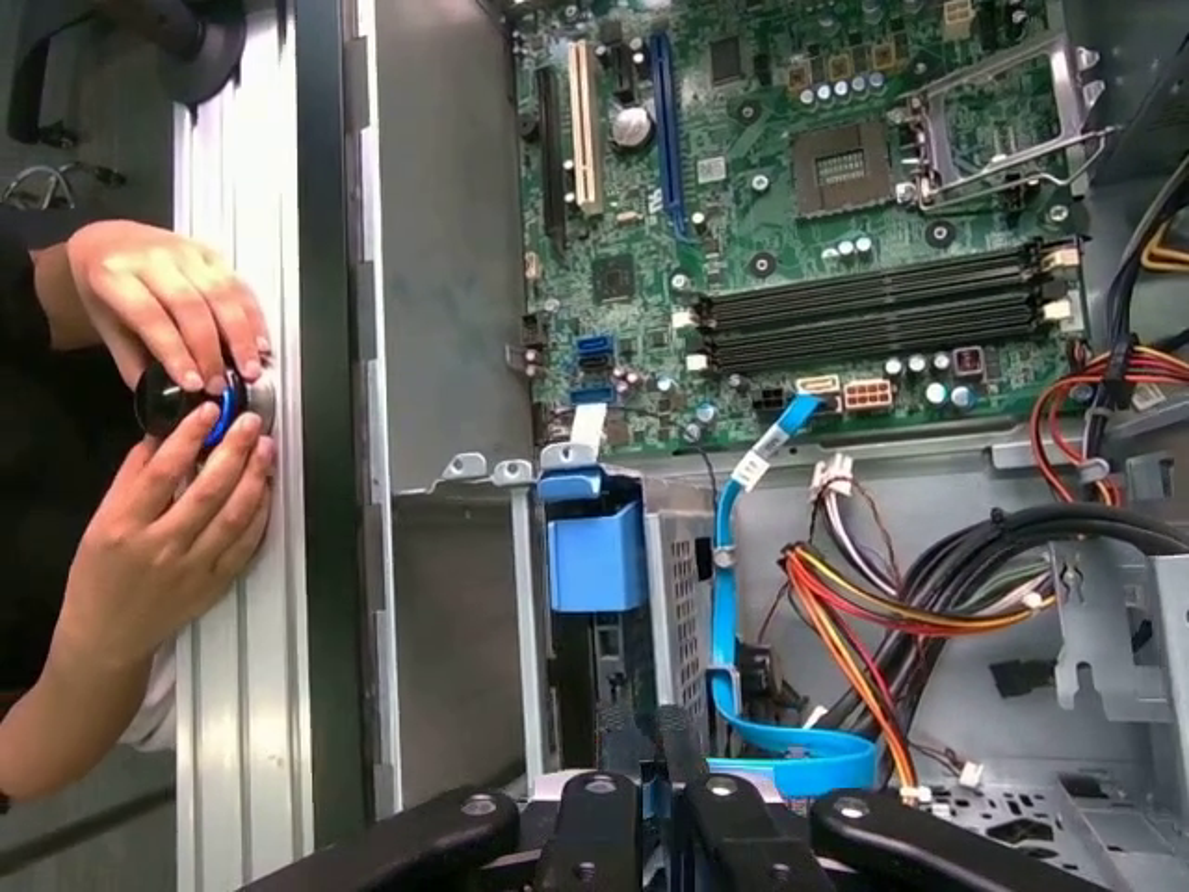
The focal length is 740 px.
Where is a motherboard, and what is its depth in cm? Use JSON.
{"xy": [786, 196], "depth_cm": 33.7}
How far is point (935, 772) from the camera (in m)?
0.308
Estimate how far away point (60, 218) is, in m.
0.647
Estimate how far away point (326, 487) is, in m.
0.222
